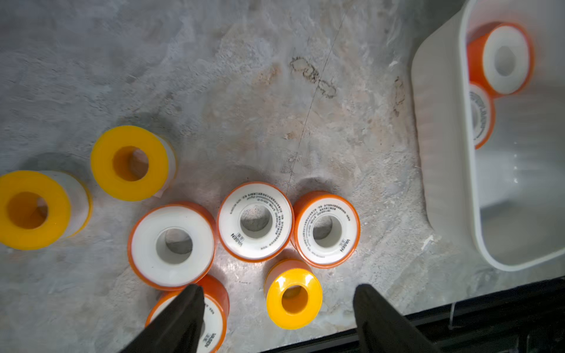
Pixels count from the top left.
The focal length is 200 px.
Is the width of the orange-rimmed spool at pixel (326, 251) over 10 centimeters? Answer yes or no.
no
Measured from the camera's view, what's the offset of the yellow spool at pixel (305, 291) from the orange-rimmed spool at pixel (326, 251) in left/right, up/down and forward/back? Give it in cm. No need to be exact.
left: 2 / down: 4 / forward: 1
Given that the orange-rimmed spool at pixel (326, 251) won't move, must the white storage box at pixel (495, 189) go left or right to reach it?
left
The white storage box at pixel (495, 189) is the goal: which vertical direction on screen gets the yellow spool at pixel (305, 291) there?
up
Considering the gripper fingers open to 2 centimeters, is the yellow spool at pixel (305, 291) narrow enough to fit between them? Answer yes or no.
no
